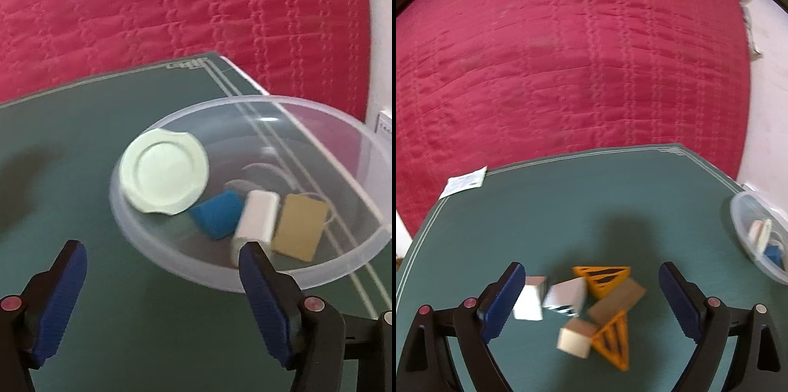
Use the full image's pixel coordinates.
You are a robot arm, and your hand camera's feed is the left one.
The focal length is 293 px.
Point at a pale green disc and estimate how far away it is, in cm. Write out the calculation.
Pixel: (165, 177)
Edges: (118, 168), (209, 176)
Size in the image = sqrt((209 - 118)**2 + (176 - 168)**2) = 91 px
Actual size ~ 6.9 cm
Depth = focal length * actual size / size in the image = 293 * 6.9 / 91 = 22.2 cm
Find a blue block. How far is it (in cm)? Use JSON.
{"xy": [220, 215], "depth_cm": 19.8}
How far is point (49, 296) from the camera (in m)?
0.077
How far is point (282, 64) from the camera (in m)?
0.662
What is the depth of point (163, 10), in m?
0.590
